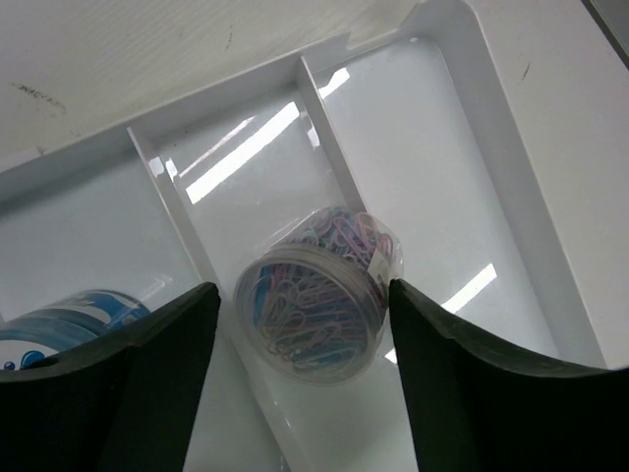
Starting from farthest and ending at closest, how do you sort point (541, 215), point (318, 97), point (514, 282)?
1. point (514, 282)
2. point (541, 215)
3. point (318, 97)

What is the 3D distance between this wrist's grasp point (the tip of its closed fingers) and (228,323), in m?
0.072

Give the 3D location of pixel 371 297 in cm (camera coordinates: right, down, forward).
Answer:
(2.0, 2.1, 14.0)

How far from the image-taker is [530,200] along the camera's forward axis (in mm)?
203

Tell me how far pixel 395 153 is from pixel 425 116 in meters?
0.027

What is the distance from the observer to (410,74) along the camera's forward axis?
0.208 metres

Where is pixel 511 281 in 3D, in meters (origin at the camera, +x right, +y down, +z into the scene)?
(0.111, 0.024, 0.220)

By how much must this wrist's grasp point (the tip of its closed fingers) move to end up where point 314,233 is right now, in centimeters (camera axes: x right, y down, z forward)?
(0.4, -2.1, 0.4)

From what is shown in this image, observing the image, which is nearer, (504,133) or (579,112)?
(504,133)

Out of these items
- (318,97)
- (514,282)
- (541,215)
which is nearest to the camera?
(318,97)

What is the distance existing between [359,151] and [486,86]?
72 millimetres

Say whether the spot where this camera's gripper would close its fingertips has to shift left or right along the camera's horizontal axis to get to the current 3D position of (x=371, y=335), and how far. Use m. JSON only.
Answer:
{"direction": "right", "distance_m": 0.025}

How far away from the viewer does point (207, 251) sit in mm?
199

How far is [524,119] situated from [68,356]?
0.237m

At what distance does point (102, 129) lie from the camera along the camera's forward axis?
0.522ft

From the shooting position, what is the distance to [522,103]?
21.8 cm

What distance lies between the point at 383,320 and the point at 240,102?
0.127 meters

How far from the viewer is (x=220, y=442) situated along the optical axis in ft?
0.676

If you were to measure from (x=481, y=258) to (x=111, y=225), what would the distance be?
197 mm

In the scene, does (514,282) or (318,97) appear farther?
(514,282)

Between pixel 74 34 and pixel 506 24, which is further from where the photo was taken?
pixel 506 24

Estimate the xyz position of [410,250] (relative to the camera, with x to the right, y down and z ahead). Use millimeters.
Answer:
(51, 6, 212)

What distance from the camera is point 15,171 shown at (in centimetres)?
15.8

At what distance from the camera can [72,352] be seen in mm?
83

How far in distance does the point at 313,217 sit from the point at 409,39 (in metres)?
0.109

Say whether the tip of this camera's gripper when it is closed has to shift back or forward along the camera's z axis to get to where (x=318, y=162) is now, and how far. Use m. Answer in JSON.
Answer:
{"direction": "forward", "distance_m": 0.054}

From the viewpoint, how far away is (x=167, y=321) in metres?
0.101
